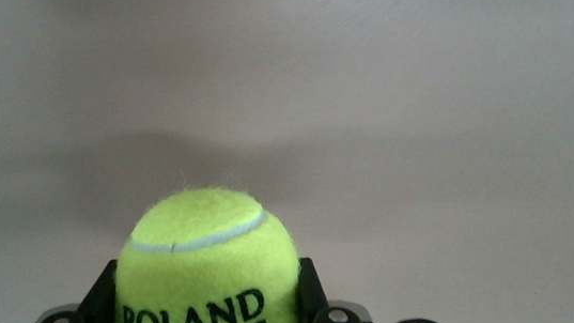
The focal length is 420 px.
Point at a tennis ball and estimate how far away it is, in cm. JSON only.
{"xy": [207, 266], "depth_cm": 11.7}
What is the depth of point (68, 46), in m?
0.184
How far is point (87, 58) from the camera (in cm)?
18.6
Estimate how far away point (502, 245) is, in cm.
23.2
